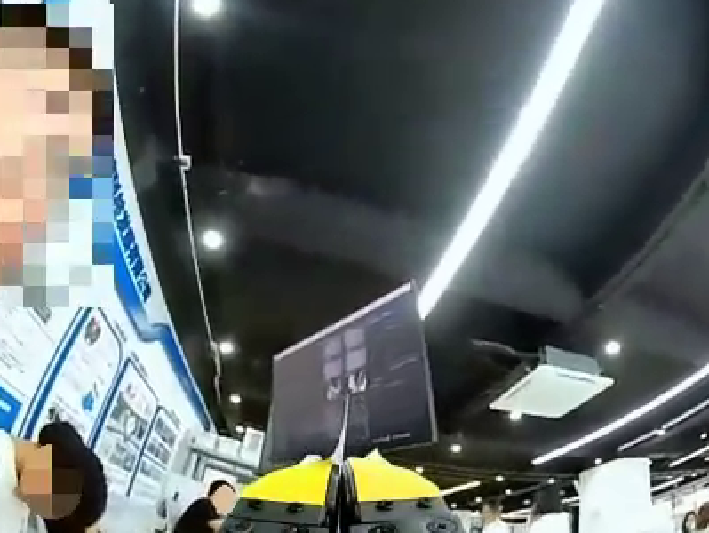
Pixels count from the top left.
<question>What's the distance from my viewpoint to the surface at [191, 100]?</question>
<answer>2.12 m</answer>
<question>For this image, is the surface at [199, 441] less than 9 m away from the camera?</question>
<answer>yes</answer>
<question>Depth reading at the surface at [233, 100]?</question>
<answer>2.12 m</answer>
